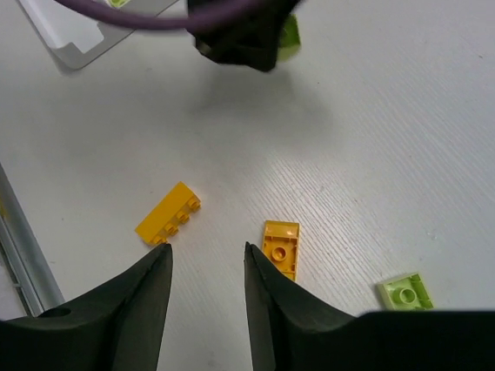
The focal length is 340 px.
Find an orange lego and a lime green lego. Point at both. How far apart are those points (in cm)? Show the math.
Orange lego: at (172, 212), depth ≈ 31.7 cm
Lime green lego: at (404, 293), depth ≈ 29.2 cm
Offset across the image ≈ 21.5 cm
Depth offset = 31.7 - 29.2 = 2.5 cm
Distance = sqrt(offset across the image^2 + depth offset^2) = sqrt(21.5^2 + 2.5^2) = 21.6 cm
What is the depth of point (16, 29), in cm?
42.9
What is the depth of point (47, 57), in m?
0.412
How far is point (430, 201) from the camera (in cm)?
31.5
